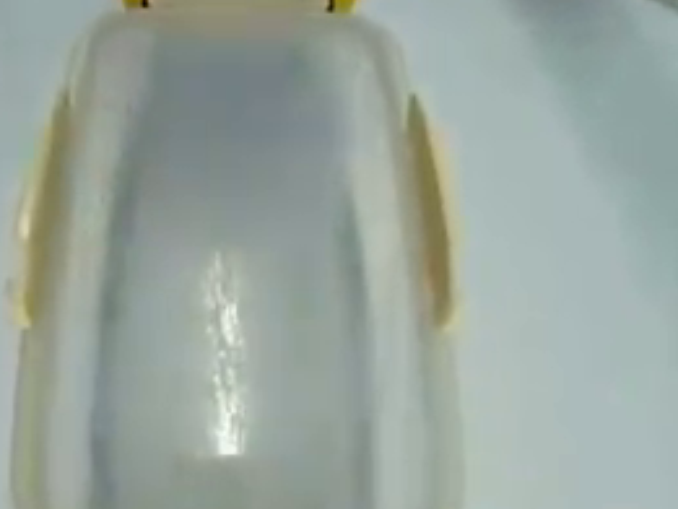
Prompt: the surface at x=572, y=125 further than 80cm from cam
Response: no

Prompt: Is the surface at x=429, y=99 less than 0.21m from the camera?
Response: no

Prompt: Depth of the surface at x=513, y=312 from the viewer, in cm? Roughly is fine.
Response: 26cm.

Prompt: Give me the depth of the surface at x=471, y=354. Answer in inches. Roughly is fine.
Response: The surface at x=471, y=354 sits about 10in away.

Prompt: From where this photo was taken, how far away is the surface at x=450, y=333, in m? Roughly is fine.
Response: Looks like 0.25m.

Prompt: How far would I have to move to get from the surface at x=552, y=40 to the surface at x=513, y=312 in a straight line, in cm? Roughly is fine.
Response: It comes to 24cm.

